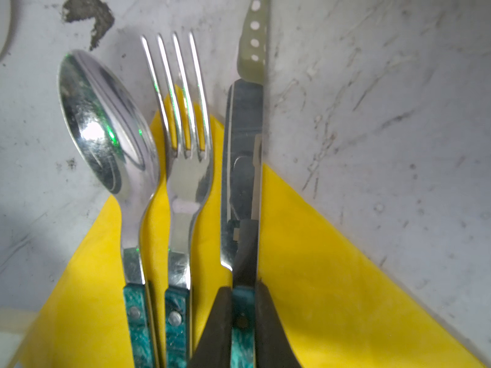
If the spoon at x=106, y=124 were pushed sideways until it fit snugly against the fork at x=190, y=161, which way would it travel in the photo, left or right?
Answer: Right.
Turn the photo upside down with a half-turn. Is the fork at x=190, y=161 then to the left or right of the spoon at x=106, y=124?
Answer: Left.
